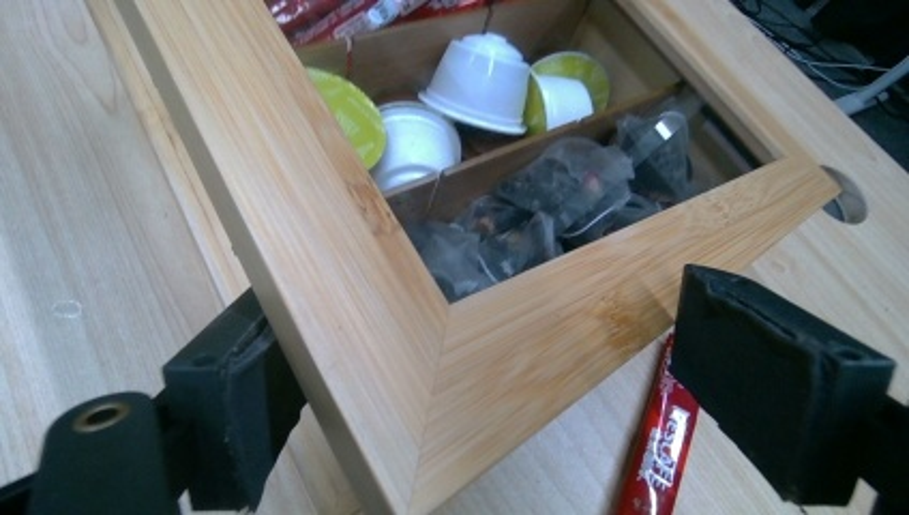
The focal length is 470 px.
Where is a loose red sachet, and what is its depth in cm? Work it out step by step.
Pixel: (659, 440)
Opposite edges: (642, 423), (691, 436)
Apparent span = √((691 − 642)² + (436 − 423)²) = 51 px
Physical span ≈ 2.2 cm
Distance from the camera = focal length × physical span / apparent span = 470 × 2.2 / 51 = 20.3 cm
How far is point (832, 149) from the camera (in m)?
0.35
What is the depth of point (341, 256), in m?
0.08
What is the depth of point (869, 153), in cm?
35.9
